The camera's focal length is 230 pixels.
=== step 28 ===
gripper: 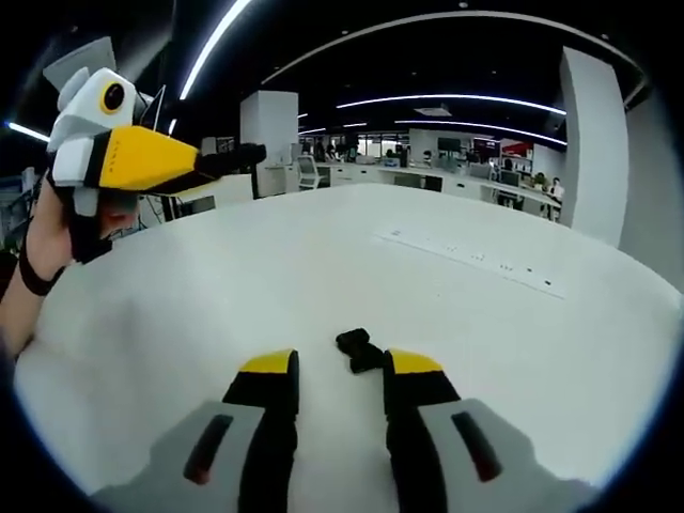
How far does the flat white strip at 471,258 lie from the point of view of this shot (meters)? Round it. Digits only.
0.3

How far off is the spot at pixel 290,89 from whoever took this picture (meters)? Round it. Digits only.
3.9

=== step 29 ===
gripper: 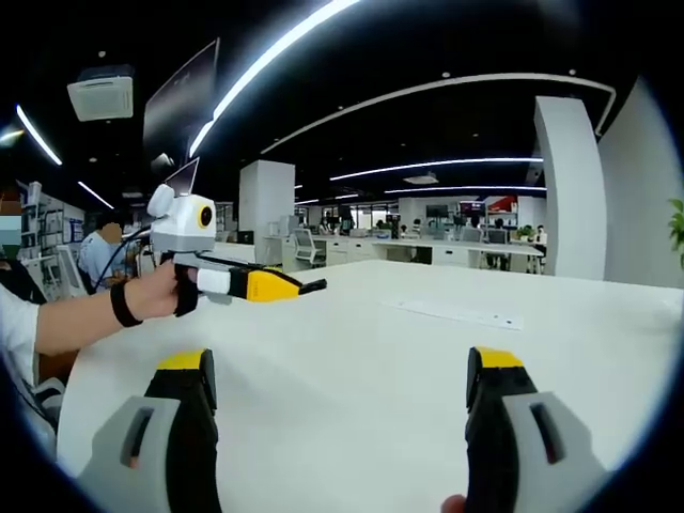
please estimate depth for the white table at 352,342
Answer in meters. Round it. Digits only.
0.3

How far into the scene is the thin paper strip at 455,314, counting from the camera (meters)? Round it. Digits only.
0.4

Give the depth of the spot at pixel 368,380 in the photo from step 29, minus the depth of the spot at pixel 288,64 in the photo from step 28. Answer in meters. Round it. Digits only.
-2.6

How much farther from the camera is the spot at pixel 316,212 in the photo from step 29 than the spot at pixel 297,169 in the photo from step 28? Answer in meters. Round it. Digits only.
1.8

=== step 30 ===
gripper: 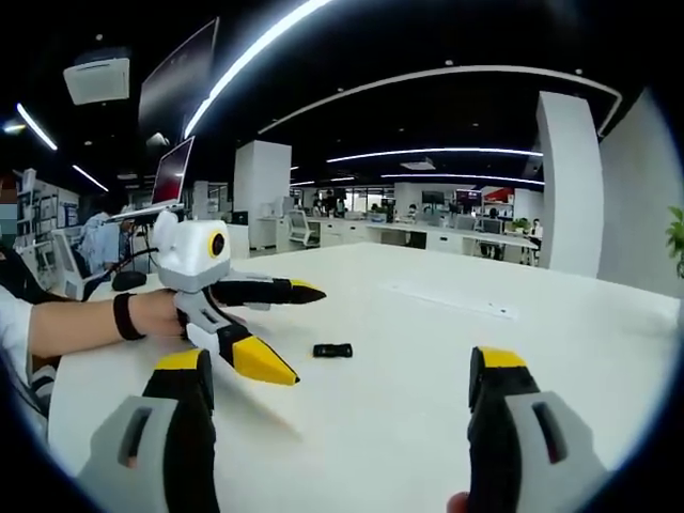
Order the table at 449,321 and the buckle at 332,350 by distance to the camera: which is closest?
buckle

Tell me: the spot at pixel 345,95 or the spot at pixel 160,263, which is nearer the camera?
spot at pixel 160,263

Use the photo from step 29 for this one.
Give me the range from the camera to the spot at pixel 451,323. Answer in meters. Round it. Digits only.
0.4

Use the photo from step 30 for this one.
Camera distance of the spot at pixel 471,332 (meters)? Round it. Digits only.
0.3

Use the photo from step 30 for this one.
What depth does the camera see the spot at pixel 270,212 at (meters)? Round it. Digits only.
4.7

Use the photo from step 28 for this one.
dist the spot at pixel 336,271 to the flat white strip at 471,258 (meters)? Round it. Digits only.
0.2

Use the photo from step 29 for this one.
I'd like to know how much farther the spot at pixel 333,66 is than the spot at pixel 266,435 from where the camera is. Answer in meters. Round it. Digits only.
1.9

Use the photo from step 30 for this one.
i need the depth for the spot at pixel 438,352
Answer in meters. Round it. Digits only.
0.2

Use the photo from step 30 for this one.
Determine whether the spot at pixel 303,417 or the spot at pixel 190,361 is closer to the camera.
spot at pixel 190,361

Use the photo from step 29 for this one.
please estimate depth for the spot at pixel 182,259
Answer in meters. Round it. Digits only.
0.2

